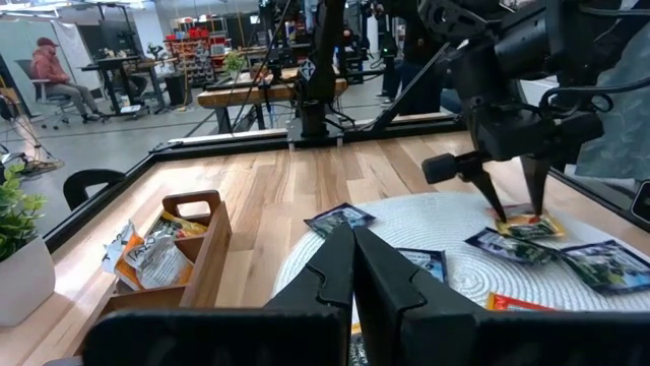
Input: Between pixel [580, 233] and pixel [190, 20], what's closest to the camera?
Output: pixel [580, 233]
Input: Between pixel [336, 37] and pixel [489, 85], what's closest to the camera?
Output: pixel [489, 85]
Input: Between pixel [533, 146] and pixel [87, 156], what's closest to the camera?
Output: pixel [533, 146]
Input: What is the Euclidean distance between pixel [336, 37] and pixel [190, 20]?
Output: around 4115 millimetres
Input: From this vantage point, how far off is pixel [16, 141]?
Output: around 3249 millimetres
